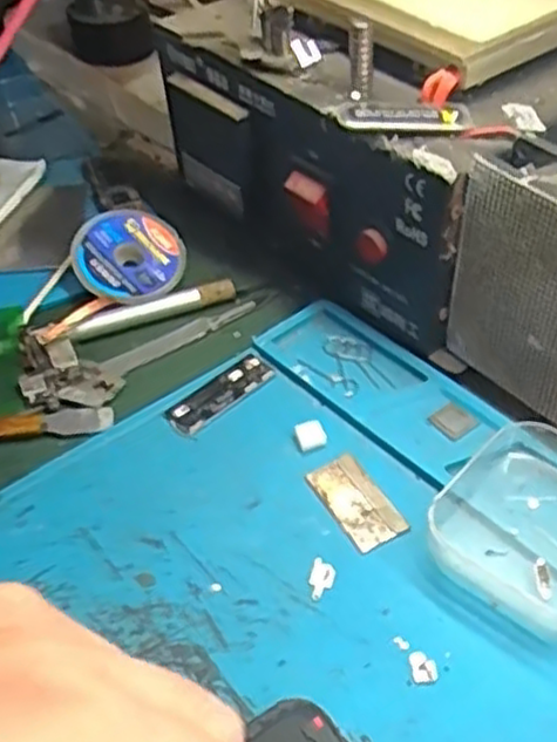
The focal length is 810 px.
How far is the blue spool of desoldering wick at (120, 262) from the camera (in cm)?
34.9
